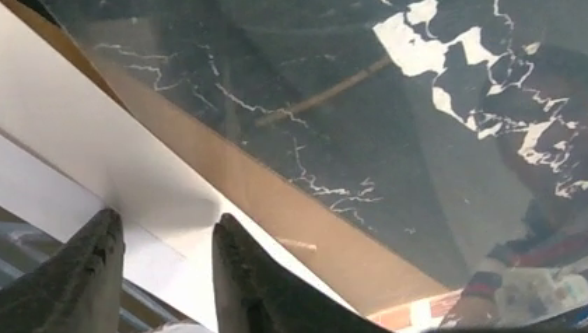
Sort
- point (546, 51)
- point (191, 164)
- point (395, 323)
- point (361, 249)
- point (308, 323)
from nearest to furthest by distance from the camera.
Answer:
point (308, 323)
point (191, 164)
point (546, 51)
point (361, 249)
point (395, 323)

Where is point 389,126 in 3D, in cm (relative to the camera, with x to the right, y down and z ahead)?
(2.5, -1.1, 16.9)

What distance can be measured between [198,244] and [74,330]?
88 mm

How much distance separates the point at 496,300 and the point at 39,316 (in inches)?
9.23

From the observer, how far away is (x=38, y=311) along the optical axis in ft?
0.259

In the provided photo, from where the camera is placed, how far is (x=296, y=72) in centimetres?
14.1

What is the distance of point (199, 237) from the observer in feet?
0.529

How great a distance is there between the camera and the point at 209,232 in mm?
162

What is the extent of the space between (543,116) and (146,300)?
0.131 m

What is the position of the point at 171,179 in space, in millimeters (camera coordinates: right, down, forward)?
(-29, 3, 142)

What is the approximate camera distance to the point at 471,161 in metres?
0.200

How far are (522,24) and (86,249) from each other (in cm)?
12.3

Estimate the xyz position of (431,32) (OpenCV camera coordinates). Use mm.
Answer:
(32, -32, 152)

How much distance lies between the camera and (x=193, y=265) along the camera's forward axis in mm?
169

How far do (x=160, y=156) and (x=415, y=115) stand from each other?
0.237ft

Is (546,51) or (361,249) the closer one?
(546,51)

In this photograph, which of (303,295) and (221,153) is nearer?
(303,295)

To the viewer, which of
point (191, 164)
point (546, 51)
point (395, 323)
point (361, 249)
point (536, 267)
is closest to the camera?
point (191, 164)

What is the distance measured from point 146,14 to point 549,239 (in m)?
0.205

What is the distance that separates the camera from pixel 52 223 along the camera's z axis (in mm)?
134

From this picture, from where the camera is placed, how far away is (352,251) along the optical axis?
201mm

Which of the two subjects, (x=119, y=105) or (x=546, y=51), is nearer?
(x=119, y=105)

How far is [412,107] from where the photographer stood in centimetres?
16.8
